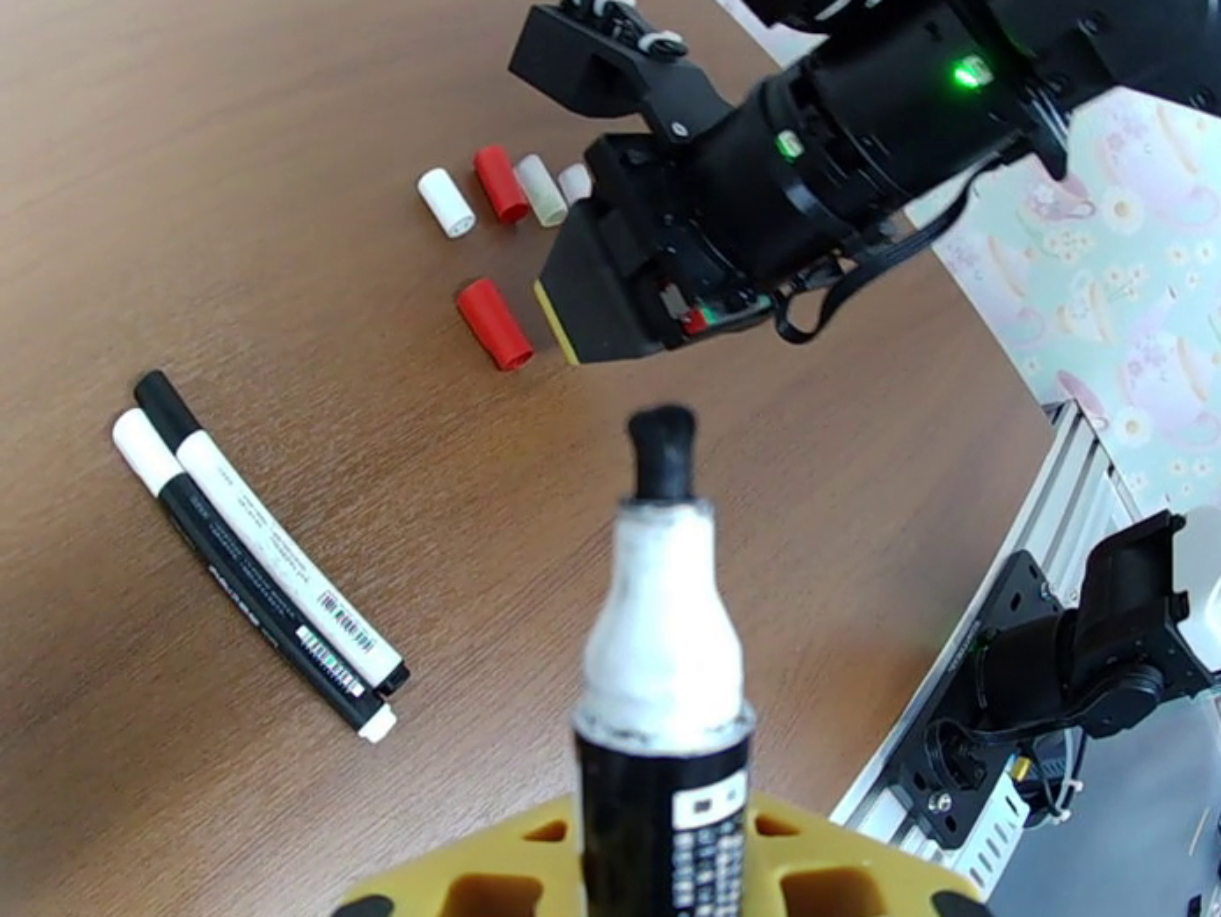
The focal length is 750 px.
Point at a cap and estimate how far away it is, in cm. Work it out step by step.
Location: (481, 303)
Edge pixels: (470, 286), (520, 367)
Span in pixels = sqrt((520 - 470)^2 + (367 - 286)^2) = 95 px
Actual span ≈ 4.0 cm
Distance from the camera = focal length * actual span / span in pixels = 750 * 4.0 / 95 = 31.6 cm
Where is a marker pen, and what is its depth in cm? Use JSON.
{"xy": [153, 463], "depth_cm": 20.6}
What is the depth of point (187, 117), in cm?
26.8
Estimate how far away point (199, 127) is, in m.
0.270
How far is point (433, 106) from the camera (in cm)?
34.4
